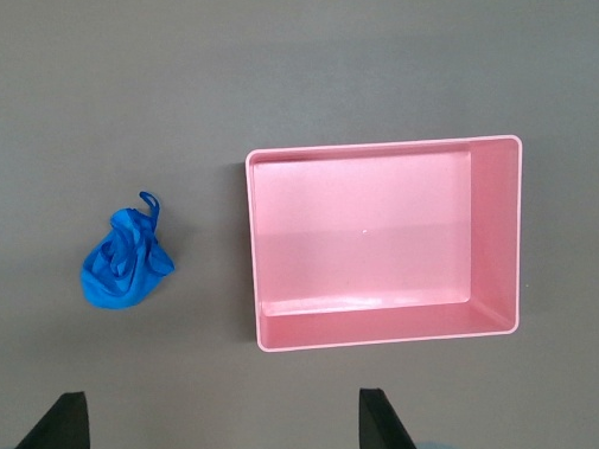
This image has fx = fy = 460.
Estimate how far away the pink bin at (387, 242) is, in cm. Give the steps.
True span ~ 33.4 cm
Edge pixels: (252, 251), (519, 235)
Span in the image = sqrt((519 - 252)**2 + (251 - 235)**2) = 267 px
Distance from the camera = focal length * true span / span in the image = 460 * 33.4 / 267 = 57.5 cm
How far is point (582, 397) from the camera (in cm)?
68.4
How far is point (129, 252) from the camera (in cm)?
58.8
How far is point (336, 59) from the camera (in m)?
0.603
